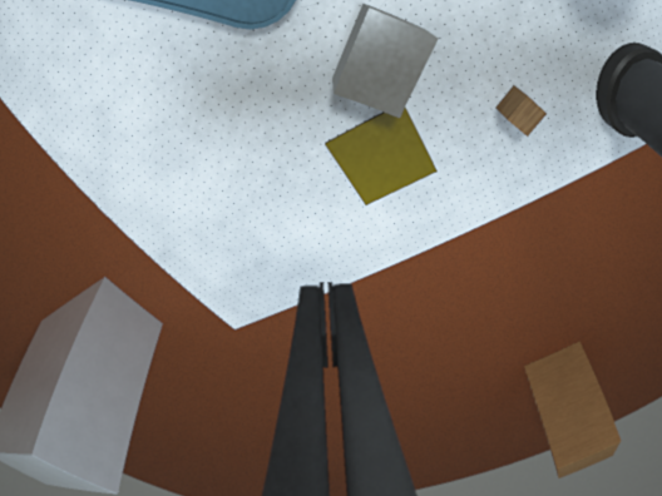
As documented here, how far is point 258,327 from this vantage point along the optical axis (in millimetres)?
1571

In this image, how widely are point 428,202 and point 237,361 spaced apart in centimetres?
161.7

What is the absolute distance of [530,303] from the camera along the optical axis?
5.037ft

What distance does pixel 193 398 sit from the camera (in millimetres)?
2053

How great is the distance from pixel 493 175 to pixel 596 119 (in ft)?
0.389

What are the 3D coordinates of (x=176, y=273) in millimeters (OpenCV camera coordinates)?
(-170, 29, 400)

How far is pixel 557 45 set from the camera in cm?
24.2

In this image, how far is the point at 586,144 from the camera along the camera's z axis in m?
0.302

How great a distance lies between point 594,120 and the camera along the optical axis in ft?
0.934

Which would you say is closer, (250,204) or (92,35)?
(92,35)

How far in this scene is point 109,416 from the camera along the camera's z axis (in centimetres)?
111.7

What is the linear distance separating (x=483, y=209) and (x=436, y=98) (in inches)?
4.99

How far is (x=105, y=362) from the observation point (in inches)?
47.54

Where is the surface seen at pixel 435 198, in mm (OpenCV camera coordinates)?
(96, -45, 342)

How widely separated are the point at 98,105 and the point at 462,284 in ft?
4.534
